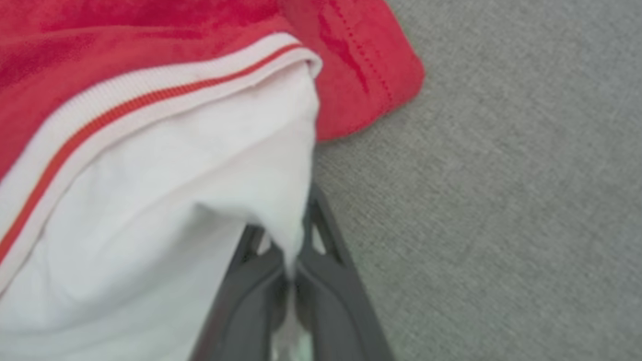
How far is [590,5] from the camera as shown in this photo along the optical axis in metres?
0.19

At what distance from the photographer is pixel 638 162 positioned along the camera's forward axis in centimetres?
17.9

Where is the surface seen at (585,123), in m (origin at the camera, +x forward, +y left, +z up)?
(0.177, -0.100, 0.022)

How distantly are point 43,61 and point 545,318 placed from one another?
0.594ft

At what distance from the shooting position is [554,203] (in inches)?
6.72

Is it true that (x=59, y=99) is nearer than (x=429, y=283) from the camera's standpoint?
Yes

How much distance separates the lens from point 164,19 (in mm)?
125

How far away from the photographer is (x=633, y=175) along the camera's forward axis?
0.18m

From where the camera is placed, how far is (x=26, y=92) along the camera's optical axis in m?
0.11

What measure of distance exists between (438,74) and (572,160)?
6.0 cm

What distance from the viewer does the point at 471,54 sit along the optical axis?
0.570ft

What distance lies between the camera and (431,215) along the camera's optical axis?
6.41 inches

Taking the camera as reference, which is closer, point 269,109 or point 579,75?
point 269,109

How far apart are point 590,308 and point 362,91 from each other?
0.369ft

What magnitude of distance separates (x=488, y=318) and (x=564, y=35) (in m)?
0.11

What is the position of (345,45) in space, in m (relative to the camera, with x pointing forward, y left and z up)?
(0.152, -0.008, 0.046)

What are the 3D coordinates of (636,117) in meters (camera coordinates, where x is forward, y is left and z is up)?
(0.182, -0.123, 0.025)

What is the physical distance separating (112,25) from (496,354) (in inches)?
6.40

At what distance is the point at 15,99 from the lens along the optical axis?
0.11 metres

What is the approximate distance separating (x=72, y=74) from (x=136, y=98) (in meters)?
0.02

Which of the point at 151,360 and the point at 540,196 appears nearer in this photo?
the point at 151,360
